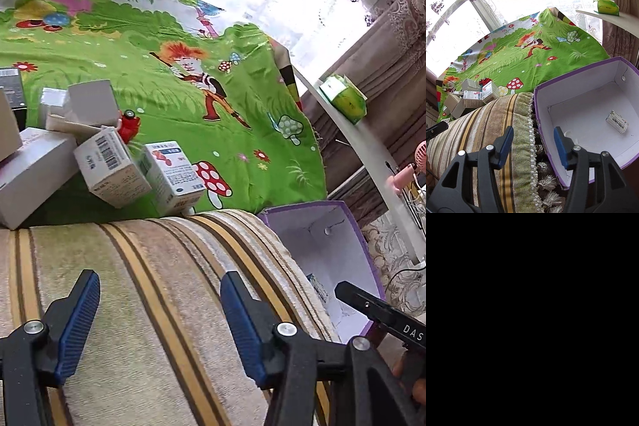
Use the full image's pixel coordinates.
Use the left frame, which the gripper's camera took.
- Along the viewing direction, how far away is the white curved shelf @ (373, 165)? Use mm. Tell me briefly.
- The white curved shelf @ (373, 165) sits 594 mm from the camera.
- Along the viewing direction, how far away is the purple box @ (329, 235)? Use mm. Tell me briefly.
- The purple box @ (329, 235) sits 583 mm from the camera.
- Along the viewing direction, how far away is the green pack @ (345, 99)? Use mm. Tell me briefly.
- The green pack @ (345, 99) sits 658 mm from the camera.
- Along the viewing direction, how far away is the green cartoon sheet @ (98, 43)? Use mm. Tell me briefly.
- The green cartoon sheet @ (98, 43) sits 403 mm from the camera.
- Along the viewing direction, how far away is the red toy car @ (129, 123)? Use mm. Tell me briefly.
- The red toy car @ (129, 123) sits 276 mm from the camera.
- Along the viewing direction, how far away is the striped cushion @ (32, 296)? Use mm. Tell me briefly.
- The striped cushion @ (32, 296) sits 105 mm from the camera.
